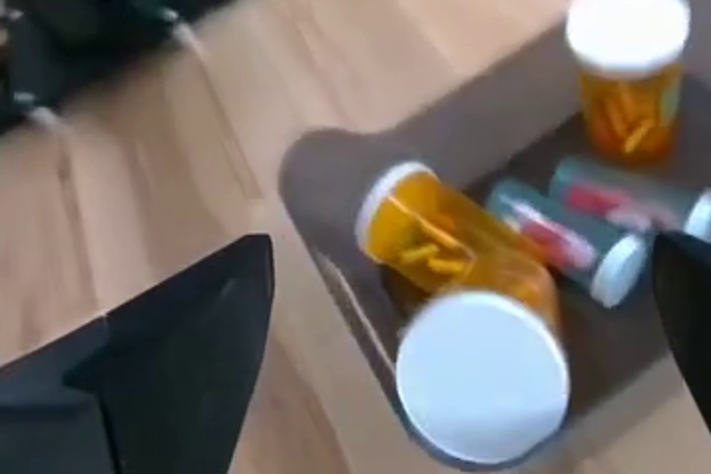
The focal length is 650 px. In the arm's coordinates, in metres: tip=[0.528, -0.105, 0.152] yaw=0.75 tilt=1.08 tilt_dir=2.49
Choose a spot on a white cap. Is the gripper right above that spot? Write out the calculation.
White cap: pixel (482, 367)
Going straight down, the gripper lands at: (538, 393)
Offset right in the image ≈ -0.013 m
Offset up in the image ≈ 0.007 m
Image right, in the arm's axes = (cos(yaw), sin(yaw)) = (cos(0.75), sin(0.75)) = (0.732, 0.682)
Image up, in the arm's axes = (-sin(yaw), cos(yaw)) = (-0.682, 0.732)
Move = offset right × image right + offset up × image up = -0.013 × (0.732, 0.682) + 0.007 × (-0.682, 0.732) = (-0.014, -0.004) m
New position = tip + move = (0.528, -0.105) + (-0.014, -0.004) = (0.514, -0.109) m
Distance to move = √((-0.014)² + (-0.004)²) = 0.015 m
Lined up (within 0.02 m)? 0.015 < 0.02, so yes
